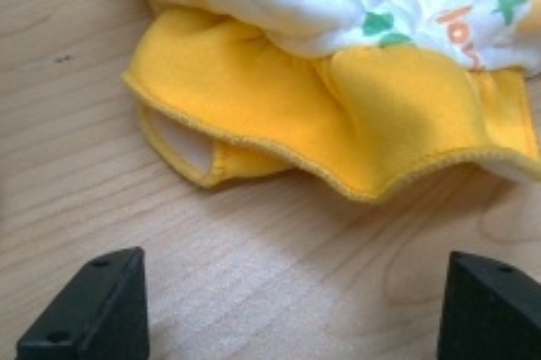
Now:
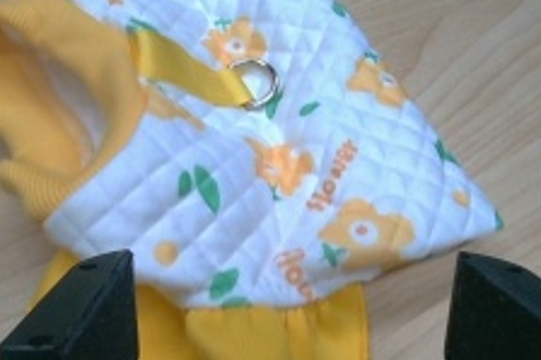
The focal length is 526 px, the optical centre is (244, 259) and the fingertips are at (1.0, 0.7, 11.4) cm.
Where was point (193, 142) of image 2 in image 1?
out of view
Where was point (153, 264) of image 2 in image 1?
out of view
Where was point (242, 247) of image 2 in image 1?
[391, 0]
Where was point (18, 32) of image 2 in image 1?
out of view
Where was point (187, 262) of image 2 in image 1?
out of view
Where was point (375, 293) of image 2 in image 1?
[536, 92]
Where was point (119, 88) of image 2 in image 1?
out of view
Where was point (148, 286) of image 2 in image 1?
[278, 34]
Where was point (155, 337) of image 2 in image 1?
[284, 106]
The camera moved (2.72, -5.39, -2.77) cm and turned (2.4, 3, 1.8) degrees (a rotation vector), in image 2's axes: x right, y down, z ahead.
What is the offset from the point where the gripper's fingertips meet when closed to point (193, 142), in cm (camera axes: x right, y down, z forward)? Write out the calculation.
In image 1: out of view, so can't triangulate
Estimated depth: about 15.7 cm
Right of the camera = (x - centre x) * depth / focal length = (193 - 244) * 15.7 / 526 = -1.5 cm
Down from the camera = (y - centre y) * depth / focal length = (142 - 259) * 15.7 / 526 = -3.5 cm
From the fingertips = (right, down, depth) - fingertips = (-1.5, -3.5, 15.7) - (1.0, 0.7, 11.4) = (-2.5, -4.2, 4.3) cm
Would closing now pinch that exact spot? no
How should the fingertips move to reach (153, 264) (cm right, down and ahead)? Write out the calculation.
In image 1: out of view, so can't triangulate
Estimated depth: about 13.9 cm
Right of the camera = (x - centre x) * depth / focal length = (153 - 244) * 13.9 / 526 = -2.4 cm
Down from the camera = (y - centre y) * depth / focal length = (264 - 259) * 13.9 / 526 = 0.1 cm
From the fingertips = (right, down, depth) - fingertips = (-2.4, 0.1, 13.9) - (1.0, 0.7, 11.4) = (-3.4, -0.6, 2.5) cm
Would closing now pinch that exact spot? no
